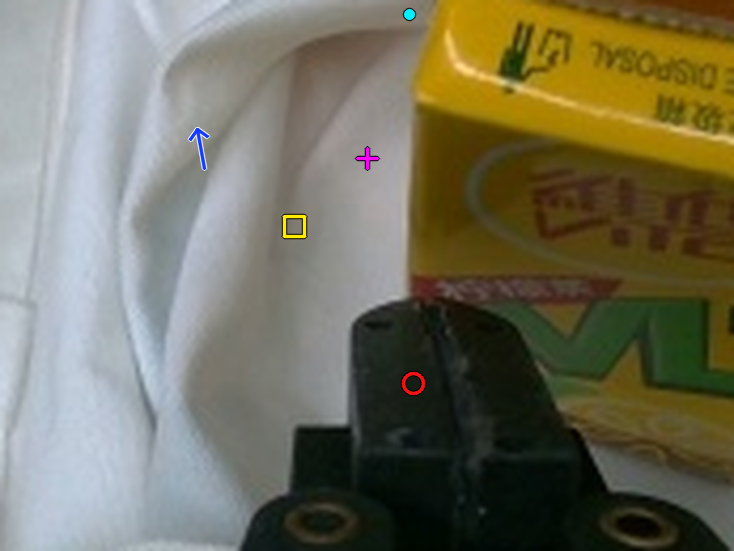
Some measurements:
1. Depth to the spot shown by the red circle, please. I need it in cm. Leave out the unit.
8.5
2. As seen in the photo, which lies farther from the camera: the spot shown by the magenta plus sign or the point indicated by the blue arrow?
spot shown by the magenta plus sign
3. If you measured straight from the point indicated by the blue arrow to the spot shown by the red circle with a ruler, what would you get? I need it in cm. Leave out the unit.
8.5
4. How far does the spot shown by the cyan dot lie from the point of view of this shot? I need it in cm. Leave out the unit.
15.8
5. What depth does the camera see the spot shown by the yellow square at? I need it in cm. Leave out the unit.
18.0
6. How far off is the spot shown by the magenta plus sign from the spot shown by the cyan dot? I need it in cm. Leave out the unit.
3.5
